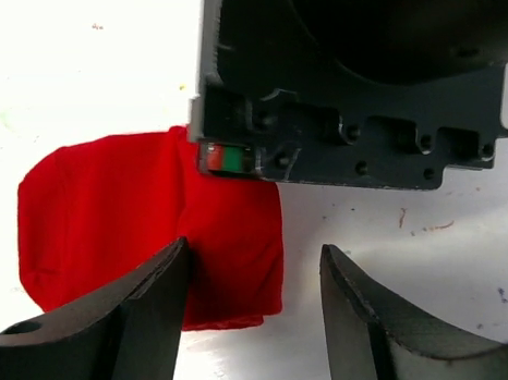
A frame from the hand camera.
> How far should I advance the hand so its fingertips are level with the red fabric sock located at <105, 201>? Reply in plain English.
Depth-wise, along the approach, the red fabric sock located at <105, 201> lies in front of the fingers by 1.4 inches.
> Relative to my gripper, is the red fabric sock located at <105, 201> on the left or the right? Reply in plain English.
Measured against the claw, the red fabric sock located at <105, 201> lies left.
